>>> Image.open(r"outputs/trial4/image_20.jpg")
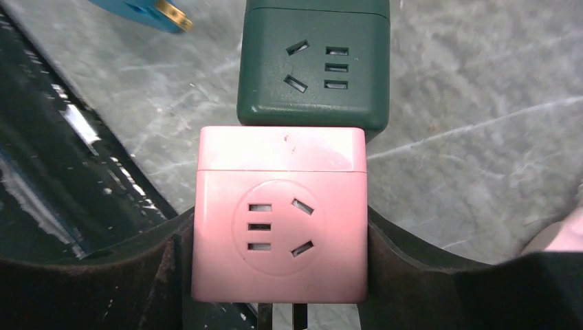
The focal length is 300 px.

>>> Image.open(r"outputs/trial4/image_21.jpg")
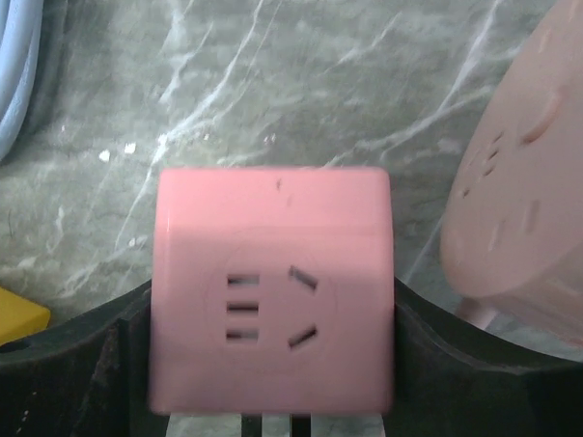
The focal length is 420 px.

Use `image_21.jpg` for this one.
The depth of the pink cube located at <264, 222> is 10 centimeters.
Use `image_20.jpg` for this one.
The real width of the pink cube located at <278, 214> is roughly 6 centimeters.
